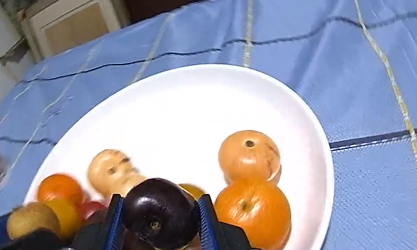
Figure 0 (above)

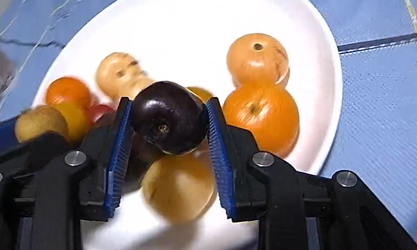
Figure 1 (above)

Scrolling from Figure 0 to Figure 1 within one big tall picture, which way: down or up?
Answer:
down
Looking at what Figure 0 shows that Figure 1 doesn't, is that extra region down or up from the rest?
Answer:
up
